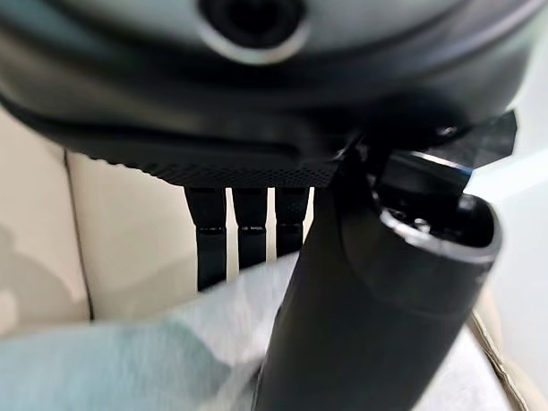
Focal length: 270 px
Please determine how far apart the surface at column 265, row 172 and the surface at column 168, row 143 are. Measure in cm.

Best guess: 2.9 cm.

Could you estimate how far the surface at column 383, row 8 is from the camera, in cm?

It's about 4.4 cm away.

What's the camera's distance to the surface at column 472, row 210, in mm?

It's about 63 mm away.

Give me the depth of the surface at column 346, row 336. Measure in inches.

Around 2.9 in.

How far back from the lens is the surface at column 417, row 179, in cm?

Depth: 6.3 cm.

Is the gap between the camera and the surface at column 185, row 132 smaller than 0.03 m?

No

